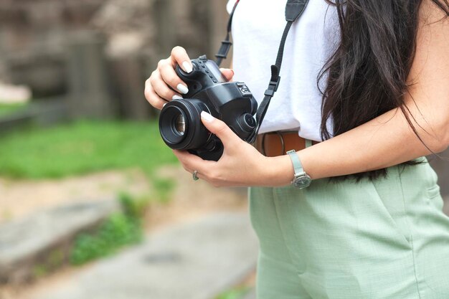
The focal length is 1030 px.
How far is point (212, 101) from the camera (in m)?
1.418
